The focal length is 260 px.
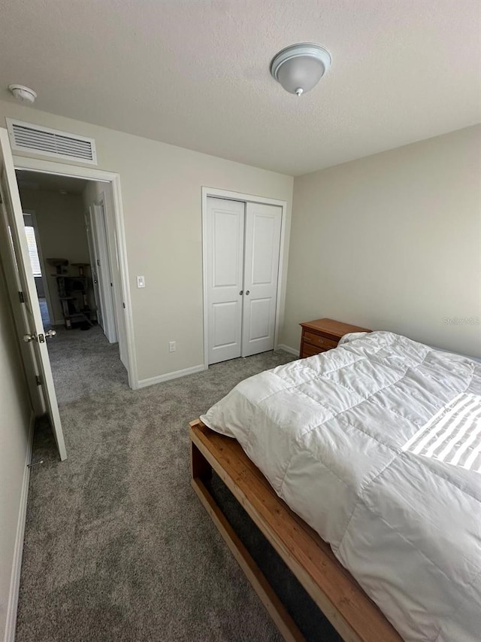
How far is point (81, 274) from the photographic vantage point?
4.91 m

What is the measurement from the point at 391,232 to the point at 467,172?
636 millimetres

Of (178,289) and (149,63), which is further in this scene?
(178,289)

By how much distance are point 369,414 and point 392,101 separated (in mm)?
1889

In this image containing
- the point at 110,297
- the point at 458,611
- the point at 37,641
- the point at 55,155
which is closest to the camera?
the point at 458,611

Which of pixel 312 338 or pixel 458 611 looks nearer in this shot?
pixel 458 611

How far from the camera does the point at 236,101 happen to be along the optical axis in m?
1.66

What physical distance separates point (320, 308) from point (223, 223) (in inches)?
61.4

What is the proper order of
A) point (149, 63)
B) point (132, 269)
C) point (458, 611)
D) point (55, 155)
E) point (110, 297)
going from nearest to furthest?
point (458, 611) → point (149, 63) → point (55, 155) → point (132, 269) → point (110, 297)

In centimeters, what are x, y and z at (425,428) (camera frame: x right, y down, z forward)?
(77, 45, 108)

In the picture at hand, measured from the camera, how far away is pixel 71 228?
4.90 meters

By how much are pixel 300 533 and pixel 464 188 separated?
8.38 ft

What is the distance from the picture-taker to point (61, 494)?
60.8 inches

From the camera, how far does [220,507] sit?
150 cm

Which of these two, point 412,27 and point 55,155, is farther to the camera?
point 55,155

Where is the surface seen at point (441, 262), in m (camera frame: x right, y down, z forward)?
(1.68, -0.49, 2.16)

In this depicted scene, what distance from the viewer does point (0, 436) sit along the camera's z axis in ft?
3.93

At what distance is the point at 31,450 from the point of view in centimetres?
188

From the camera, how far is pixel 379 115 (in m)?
1.79

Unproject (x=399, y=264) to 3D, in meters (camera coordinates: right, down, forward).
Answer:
(1.49, -0.53, 2.43)

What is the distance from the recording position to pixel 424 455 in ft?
3.03

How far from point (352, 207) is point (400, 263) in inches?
31.4

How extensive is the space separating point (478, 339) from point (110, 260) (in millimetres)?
3778
